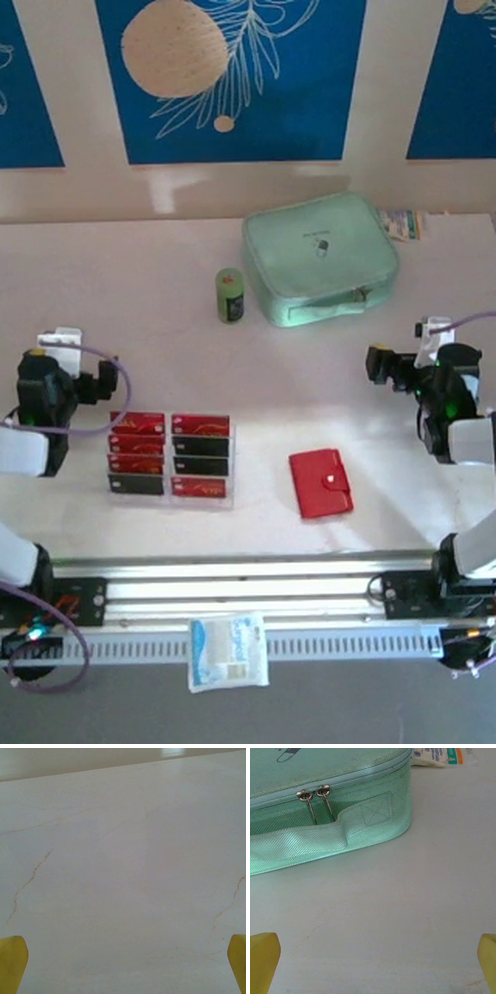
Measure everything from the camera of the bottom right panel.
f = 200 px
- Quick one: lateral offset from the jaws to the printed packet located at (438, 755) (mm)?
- 98 millimeters to the right.
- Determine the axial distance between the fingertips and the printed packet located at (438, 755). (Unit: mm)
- 308 millimeters ahead.
